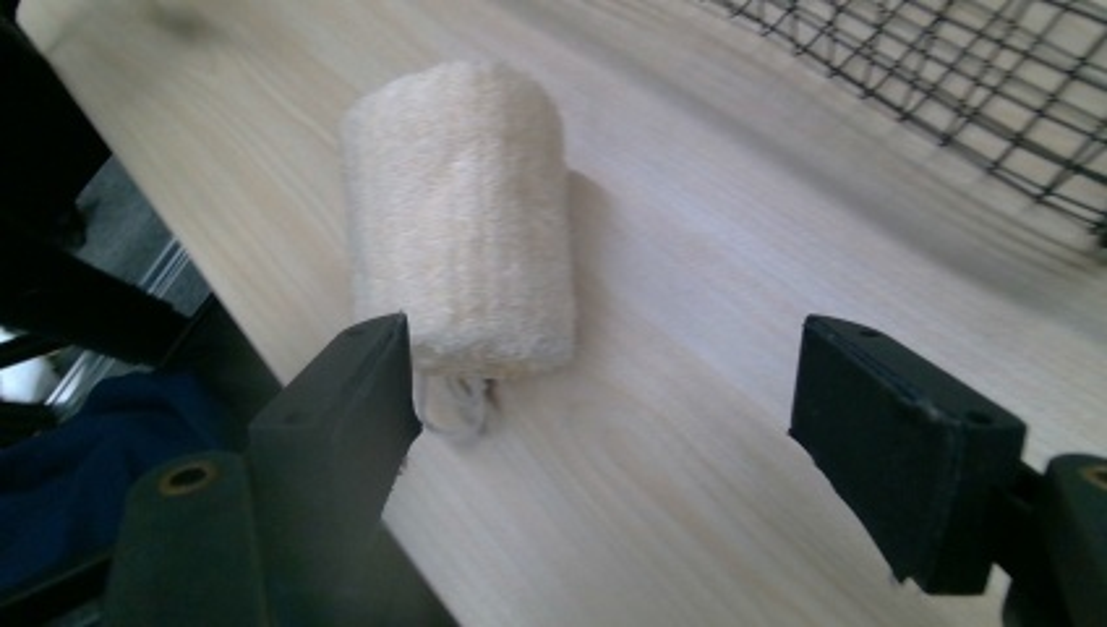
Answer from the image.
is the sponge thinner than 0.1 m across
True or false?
true
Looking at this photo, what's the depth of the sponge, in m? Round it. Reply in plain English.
From where the picture was taken, the sponge is about 0.14 m away.
